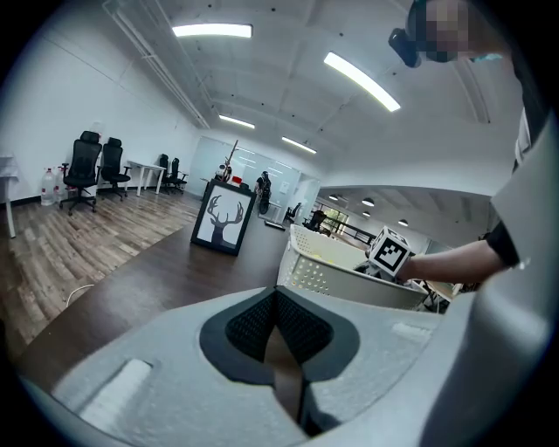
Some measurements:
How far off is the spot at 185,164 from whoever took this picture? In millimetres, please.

That's 4226 millimetres.

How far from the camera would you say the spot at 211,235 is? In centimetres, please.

That's 37.7 centimetres.

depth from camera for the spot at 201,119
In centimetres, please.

The camera is 348.0 centimetres from the spot at 201,119.

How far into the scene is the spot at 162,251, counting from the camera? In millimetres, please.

Estimated at 264 millimetres.

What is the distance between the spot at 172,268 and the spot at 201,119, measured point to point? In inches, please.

Estimated: 210.8 inches.

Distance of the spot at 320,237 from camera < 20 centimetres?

No

